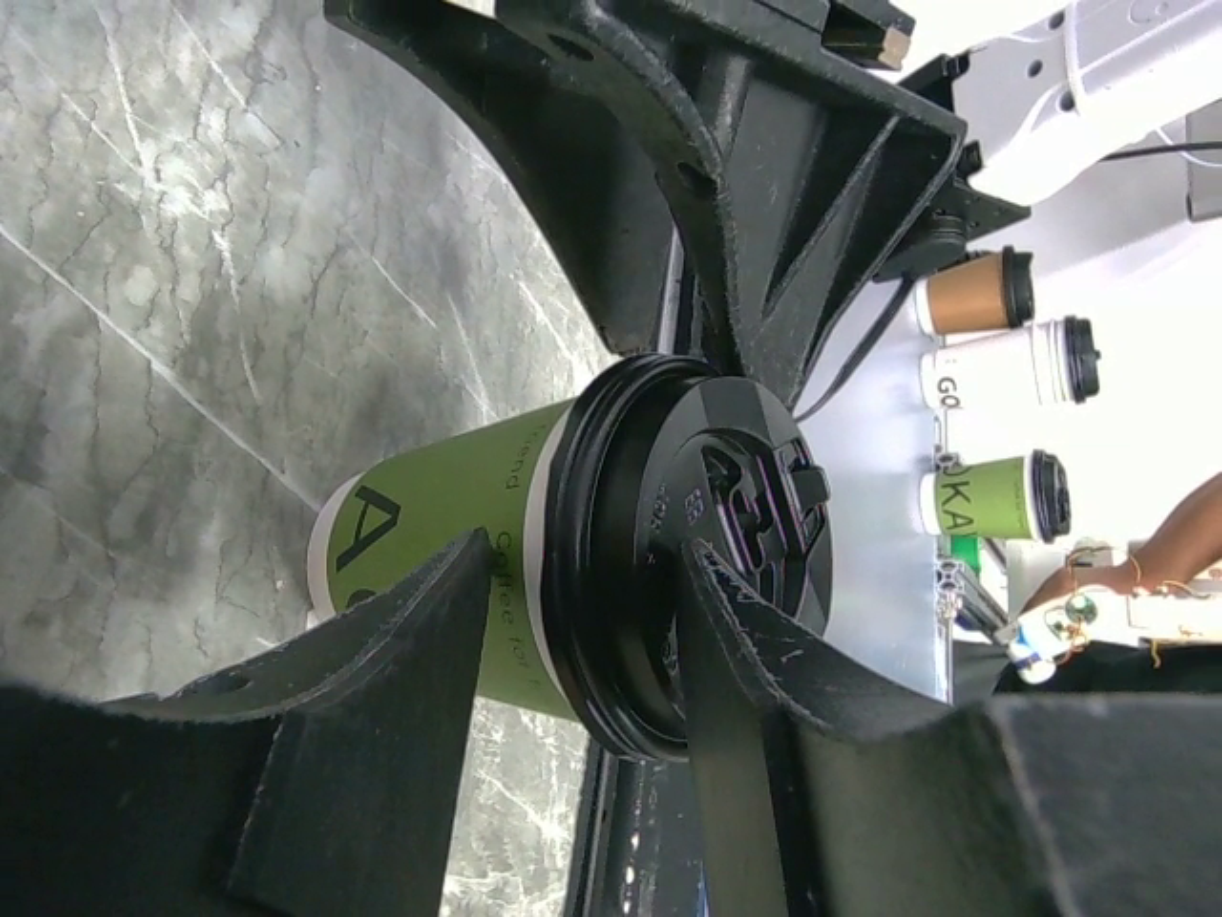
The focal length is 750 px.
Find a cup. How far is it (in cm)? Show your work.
Pixel: (1012, 497)
Edges: (994, 463), (994, 537)
Size in pixels = 537 − 463 = 74 px
True size ≈ 7.1 cm
Distance = focal length × true size ÷ size in pixels = 750 × 7.1 ÷ 74 = 72.0 cm
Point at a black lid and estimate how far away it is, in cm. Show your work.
Pixel: (1083, 358)
Edges: (1081, 320), (1086, 400)
Size in pixels = √((1086 − 1081)² + (400 − 320)²) = 80 px
True size ≈ 7.7 cm
Distance = focal length × true size ÷ size in pixels = 750 × 7.7 ÷ 80 = 72.2 cm
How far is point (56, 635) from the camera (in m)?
0.16
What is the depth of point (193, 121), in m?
0.20
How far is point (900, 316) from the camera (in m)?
0.75
